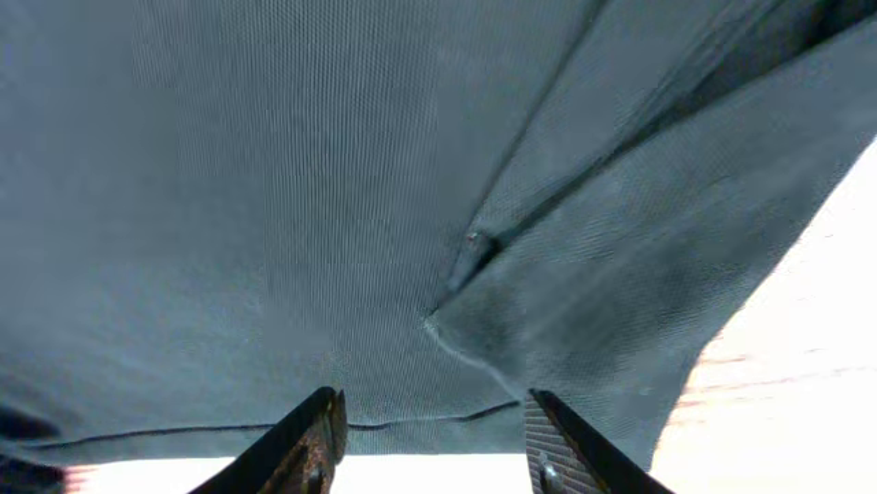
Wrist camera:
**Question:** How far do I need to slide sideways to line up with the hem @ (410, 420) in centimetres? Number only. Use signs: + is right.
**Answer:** -0.8

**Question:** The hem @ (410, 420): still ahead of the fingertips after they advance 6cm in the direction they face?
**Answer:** No

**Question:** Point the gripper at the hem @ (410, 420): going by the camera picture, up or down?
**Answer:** down

